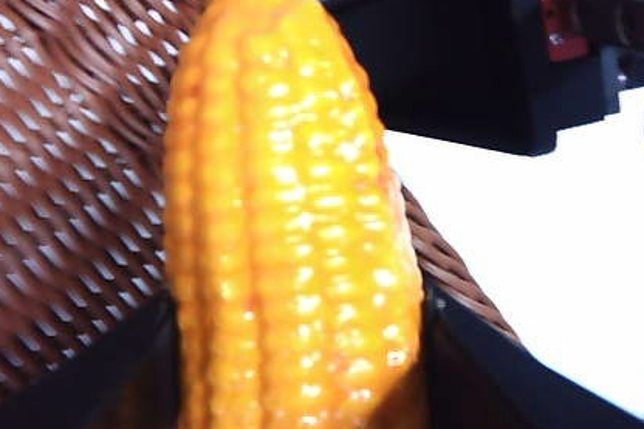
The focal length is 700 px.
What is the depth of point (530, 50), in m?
0.180
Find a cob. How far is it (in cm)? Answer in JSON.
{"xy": [291, 285], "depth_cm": 11.4}
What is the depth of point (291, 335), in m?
0.113
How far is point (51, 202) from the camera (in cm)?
22.3
